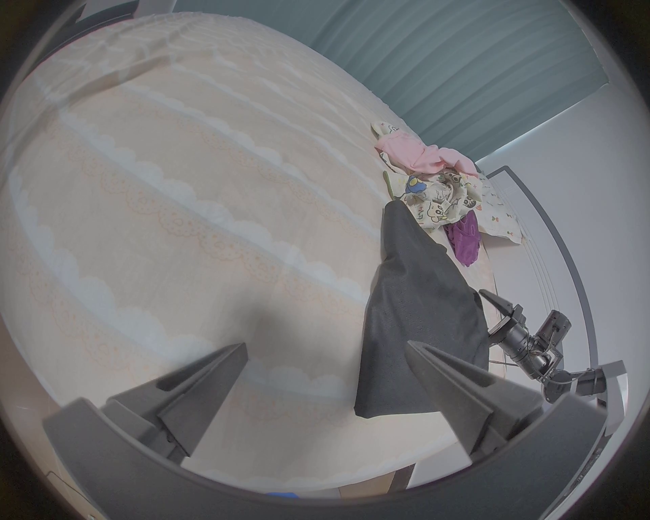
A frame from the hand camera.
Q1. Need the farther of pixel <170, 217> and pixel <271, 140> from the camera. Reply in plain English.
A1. Pixel <271, 140> is further.

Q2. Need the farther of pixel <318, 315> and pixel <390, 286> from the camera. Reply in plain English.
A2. Pixel <390, 286> is further.

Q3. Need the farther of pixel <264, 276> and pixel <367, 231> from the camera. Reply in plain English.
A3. Pixel <367, 231> is further.

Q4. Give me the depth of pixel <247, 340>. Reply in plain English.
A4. The depth is 8.4 cm.

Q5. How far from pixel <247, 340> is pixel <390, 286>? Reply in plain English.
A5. Roughly 11.9 cm.

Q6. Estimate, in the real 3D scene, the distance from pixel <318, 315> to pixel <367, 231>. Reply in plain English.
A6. roughly 10.7 cm

